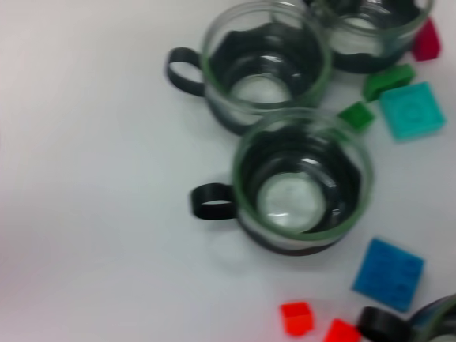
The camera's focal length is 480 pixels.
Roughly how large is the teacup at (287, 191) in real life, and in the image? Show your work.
True size ~ 8.1 cm
Edge pixels: (249, 234), (349, 126)
Apparent size = sqrt((349 - 249)**2 + (234 - 126)**2) = 147 px
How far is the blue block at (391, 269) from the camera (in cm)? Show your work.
True size ~ 3.4 cm
Edge pixels: (378, 302), (400, 249)
Apparent size = sqrt((400 - 378)**2 + (302 - 249)**2) = 57 px
Distance = focal length * true size / apparent size = 480 * 3.4 / 57 = 28.6 cm
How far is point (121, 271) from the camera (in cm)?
27.6
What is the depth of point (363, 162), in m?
0.261
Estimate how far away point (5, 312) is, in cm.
26.5
